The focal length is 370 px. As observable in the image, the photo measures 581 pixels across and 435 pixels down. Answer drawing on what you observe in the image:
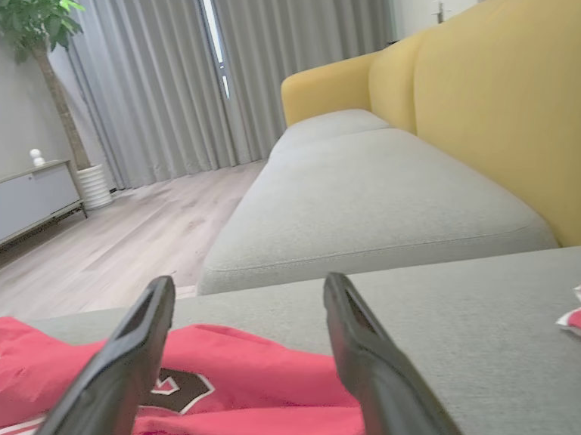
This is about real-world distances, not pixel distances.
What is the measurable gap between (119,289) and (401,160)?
115.3cm

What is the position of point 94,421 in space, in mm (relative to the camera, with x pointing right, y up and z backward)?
(-34, -35, -57)

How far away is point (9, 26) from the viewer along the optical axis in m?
2.641

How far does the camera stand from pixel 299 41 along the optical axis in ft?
11.266

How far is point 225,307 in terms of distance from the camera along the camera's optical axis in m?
0.395

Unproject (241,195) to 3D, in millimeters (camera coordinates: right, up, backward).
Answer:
(-328, 142, -2488)

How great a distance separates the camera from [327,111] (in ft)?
8.987

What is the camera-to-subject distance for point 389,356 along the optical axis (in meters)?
0.077

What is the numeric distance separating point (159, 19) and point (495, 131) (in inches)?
137.52

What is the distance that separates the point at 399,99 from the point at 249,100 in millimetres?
2215

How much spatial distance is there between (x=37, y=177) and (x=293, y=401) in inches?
112.49

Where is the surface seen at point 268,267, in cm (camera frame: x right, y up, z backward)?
(-3.4, -8.0, -58.6)

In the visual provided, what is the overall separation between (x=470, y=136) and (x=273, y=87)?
2867mm

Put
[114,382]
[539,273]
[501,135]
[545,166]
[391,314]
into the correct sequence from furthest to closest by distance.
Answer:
1. [501,135]
2. [545,166]
3. [539,273]
4. [391,314]
5. [114,382]

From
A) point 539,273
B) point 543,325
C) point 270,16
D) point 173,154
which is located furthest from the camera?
point 173,154

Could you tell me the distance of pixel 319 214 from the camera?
66.9 centimetres

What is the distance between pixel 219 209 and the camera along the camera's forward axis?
2263 mm

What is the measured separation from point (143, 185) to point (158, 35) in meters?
1.439

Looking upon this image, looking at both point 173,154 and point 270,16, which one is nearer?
point 270,16

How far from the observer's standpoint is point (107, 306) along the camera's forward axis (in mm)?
1293

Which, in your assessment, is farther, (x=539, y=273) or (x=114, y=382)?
(x=539, y=273)

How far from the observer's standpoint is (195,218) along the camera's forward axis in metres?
2.207

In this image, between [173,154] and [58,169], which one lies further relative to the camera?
[173,154]
